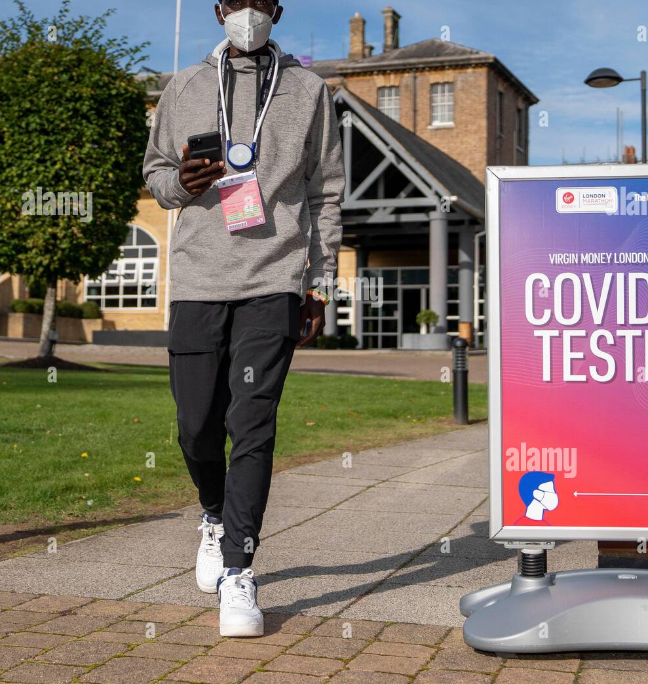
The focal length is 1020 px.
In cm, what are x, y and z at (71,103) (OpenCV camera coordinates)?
(-416, -394, 1693)

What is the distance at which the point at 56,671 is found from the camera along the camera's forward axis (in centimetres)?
301

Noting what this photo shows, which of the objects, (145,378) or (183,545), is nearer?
(183,545)

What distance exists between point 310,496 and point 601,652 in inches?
129

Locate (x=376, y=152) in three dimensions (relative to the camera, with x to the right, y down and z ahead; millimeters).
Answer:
(1721, -6216, 33470)

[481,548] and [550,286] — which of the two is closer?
[550,286]

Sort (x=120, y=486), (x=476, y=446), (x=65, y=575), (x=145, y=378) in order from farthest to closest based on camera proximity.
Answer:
(x=145, y=378) > (x=476, y=446) > (x=120, y=486) > (x=65, y=575)

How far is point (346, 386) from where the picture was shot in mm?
15796

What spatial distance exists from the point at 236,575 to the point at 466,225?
1161 inches

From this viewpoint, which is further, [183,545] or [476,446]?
[476,446]

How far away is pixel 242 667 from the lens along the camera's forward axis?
3.06 meters

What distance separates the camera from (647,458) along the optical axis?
332 centimetres

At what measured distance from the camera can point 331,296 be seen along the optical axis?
4279 millimetres

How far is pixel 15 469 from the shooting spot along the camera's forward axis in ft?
22.4

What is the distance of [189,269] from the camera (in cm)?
367

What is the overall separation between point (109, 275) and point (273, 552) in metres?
34.0

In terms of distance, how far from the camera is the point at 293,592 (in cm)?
403

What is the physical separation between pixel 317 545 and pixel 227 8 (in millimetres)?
2543

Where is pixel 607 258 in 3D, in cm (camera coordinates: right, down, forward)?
(92, -27, 331)

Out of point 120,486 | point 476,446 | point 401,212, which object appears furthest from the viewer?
point 401,212

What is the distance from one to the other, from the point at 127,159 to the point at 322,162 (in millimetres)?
14185

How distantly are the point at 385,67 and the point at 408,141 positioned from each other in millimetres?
11723

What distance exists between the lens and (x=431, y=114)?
43335 mm
